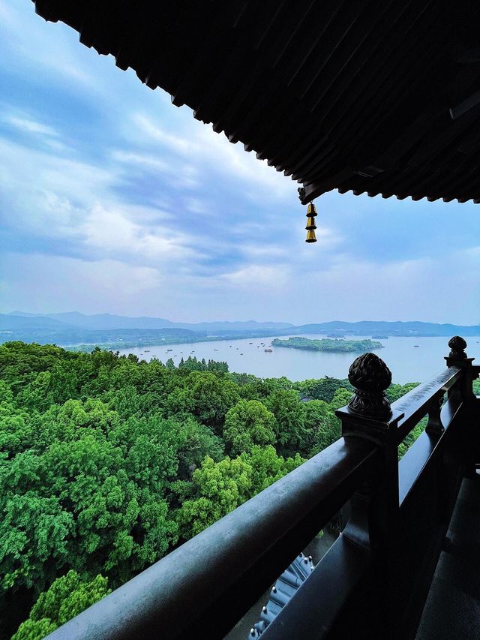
[request] How big is the hanging wind bell at (310,223) along its longest side? Reply in plain English.
[reply] Roughly 1.9 ft.
